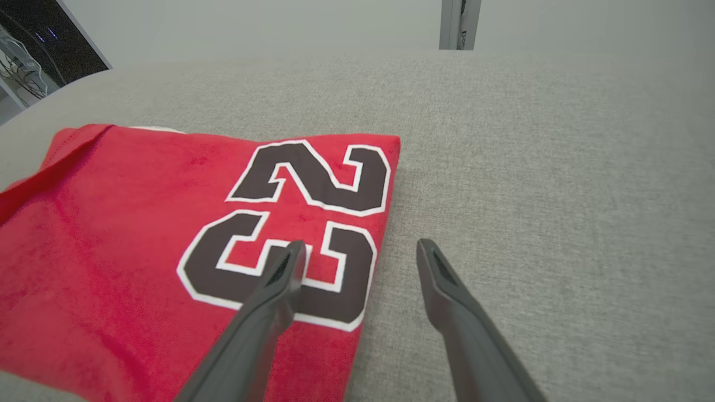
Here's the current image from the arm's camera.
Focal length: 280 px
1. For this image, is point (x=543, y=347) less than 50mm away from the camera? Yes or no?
No
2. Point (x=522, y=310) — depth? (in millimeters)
Roughly 117mm.
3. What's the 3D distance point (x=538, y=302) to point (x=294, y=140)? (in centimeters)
Around 14cm, point to point.
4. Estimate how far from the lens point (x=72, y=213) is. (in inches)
Close to 6in.
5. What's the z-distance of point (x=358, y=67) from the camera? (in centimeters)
27cm or so.
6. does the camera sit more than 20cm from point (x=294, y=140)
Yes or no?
No
